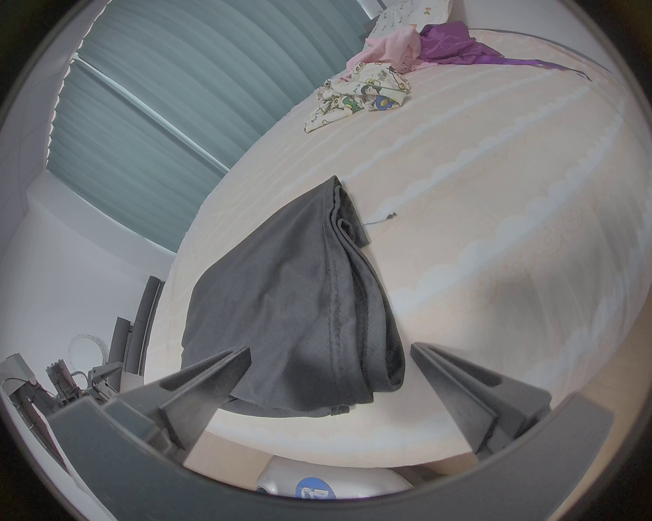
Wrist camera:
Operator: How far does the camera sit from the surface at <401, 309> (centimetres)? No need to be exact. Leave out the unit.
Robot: 10
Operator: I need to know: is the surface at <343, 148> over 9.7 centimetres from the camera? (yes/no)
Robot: Yes.
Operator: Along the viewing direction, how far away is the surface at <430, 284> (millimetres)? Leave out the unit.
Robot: 96
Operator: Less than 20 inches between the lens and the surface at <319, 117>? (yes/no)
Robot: Yes.
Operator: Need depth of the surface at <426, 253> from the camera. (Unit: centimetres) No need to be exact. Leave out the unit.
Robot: 10
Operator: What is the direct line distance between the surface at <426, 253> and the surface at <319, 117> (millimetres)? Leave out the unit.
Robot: 398
